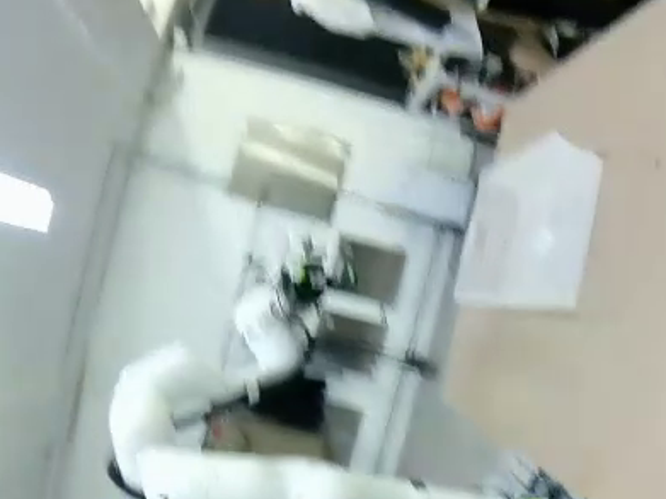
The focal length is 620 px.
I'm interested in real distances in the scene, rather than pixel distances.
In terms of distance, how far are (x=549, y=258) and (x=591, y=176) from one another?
0.13m

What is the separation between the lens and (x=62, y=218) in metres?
3.13

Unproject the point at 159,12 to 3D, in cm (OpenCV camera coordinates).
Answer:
(-113.4, -158.9, 381.2)

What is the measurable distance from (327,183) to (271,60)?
95.3 centimetres

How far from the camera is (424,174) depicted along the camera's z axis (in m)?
4.10

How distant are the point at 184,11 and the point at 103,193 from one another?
1450mm

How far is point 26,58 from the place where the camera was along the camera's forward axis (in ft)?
7.57

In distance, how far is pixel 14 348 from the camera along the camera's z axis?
2797 millimetres

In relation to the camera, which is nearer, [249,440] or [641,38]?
[641,38]

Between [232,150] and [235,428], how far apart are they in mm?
1834

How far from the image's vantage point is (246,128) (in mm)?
4116

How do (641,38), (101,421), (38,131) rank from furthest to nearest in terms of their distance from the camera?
(101,421)
(38,131)
(641,38)

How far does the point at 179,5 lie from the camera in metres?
3.97

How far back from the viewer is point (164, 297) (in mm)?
3979

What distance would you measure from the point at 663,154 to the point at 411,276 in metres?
3.62

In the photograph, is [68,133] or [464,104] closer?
[68,133]

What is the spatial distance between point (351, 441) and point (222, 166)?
2.07 metres

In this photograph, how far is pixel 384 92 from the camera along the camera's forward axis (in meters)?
4.25

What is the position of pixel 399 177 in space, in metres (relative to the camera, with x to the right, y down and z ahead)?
(0.449, -0.492, 4.205)

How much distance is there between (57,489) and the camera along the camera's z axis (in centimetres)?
362.2

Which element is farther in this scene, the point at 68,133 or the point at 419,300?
the point at 419,300

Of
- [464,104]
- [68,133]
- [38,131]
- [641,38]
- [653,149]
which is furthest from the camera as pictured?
[464,104]

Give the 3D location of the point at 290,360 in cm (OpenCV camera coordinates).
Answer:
(-8.8, 22.7, 126.0)
